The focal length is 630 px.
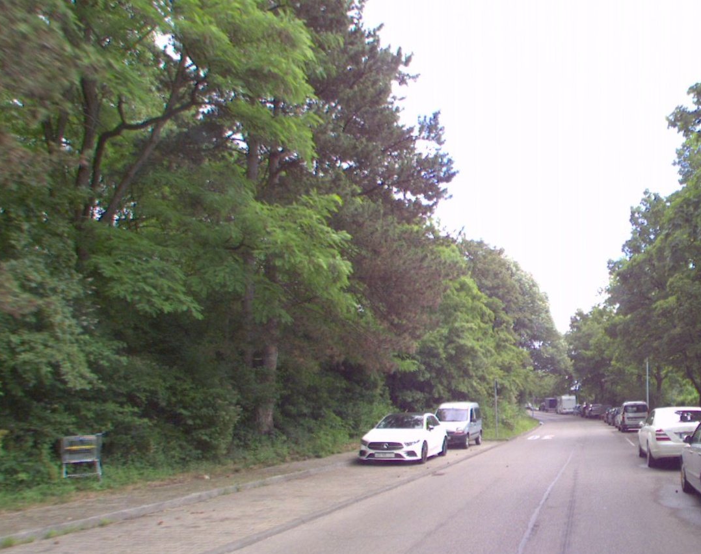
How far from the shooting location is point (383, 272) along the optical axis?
701 inches

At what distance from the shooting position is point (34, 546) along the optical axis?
26.4 feet

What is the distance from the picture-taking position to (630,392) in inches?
2145

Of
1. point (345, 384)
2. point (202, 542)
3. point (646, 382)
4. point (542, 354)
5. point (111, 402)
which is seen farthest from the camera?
point (542, 354)

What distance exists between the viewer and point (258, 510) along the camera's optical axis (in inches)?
387

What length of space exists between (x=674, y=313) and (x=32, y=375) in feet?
53.3

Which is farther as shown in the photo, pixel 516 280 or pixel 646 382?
pixel 516 280

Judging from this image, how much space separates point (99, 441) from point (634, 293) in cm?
2318

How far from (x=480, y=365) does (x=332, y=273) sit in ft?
64.6

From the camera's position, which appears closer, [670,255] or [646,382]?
[670,255]

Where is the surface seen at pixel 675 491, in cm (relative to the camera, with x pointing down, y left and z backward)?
(355, -551, -957)

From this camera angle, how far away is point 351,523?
8.53 m

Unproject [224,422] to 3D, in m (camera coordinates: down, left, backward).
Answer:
(3.45, 2.82, -16.18)

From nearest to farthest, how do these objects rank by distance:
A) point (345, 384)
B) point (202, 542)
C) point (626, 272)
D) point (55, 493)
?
point (202, 542) < point (55, 493) < point (345, 384) < point (626, 272)

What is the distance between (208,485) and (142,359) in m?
4.32

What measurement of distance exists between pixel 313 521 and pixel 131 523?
7.72 ft

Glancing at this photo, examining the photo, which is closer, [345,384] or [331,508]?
[331,508]

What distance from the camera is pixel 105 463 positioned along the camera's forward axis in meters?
13.8

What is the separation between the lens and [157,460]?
1493 centimetres

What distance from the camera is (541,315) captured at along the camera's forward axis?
6316 cm

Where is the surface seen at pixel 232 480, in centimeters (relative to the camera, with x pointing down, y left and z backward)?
(399, 225, -1332)

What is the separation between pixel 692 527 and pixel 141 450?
12042 millimetres

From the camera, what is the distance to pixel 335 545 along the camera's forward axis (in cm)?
715
